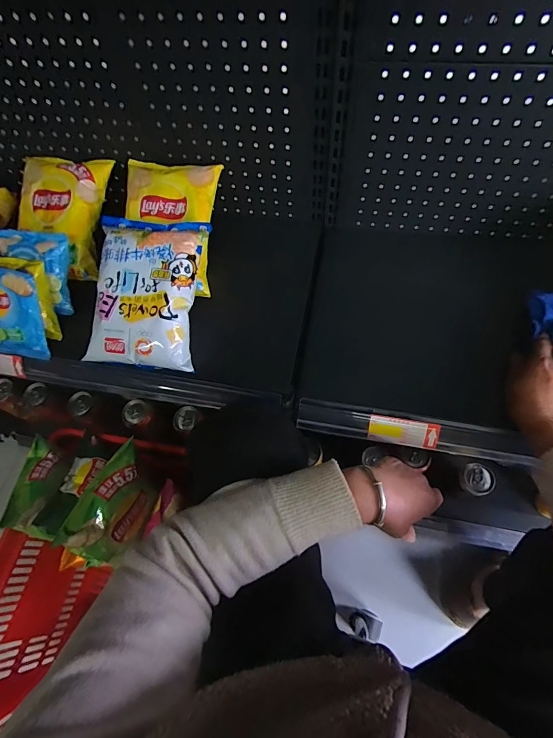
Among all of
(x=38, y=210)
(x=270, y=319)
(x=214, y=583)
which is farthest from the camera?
(x=270, y=319)

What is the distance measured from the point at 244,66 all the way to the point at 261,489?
52.3cm

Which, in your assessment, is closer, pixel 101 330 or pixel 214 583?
pixel 214 583

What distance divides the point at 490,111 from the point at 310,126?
0.757ft

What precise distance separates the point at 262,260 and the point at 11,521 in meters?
0.60

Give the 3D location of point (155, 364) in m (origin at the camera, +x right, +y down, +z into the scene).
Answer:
(-0.177, -0.006, 0.514)

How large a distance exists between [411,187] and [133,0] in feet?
1.41

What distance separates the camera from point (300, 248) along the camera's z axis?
2.269 ft

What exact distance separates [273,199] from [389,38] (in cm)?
27.4

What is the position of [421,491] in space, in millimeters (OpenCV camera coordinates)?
(163, 138, 395)

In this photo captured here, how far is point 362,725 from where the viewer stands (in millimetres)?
208

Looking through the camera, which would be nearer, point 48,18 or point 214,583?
point 214,583

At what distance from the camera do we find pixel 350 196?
58.5 cm

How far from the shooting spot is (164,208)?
1.858ft

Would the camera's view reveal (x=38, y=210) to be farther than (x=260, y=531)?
Yes

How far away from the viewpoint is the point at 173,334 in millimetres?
503

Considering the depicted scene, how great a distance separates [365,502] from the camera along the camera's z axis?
353mm

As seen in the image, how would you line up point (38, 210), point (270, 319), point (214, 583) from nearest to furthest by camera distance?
point (214, 583), point (38, 210), point (270, 319)

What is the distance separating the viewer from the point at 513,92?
419mm

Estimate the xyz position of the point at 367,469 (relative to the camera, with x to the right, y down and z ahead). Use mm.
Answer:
(97, 107, 375)

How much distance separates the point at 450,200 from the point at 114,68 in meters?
0.53

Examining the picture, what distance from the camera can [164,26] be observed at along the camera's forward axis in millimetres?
430

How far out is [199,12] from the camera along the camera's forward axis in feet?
1.35
